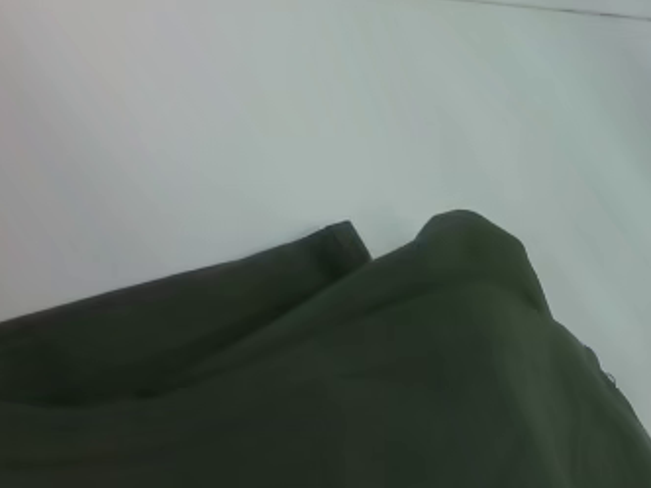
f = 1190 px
Is the point at <67, 422> more in the foreground than the point at <391, 138>? Return a boolean.

true

How far is the point at <189, 132> from me, looking through this camera?

41.5 cm

Find which of the point at <230, 487> and the point at <244, 169> lies farther from the camera.

the point at <244, 169>

What depth does the camera see the point at <299, 208> at?

42.3 cm

How far does the point at <244, 302> lie from the point of view of this shot?

37.2 cm

From the point at <67, 422>, how far is the point at <230, 487>?

4.4 cm

Roughly how far is the point at <189, 132> from the point at <244, 169> in the actual scene?

2.3 cm

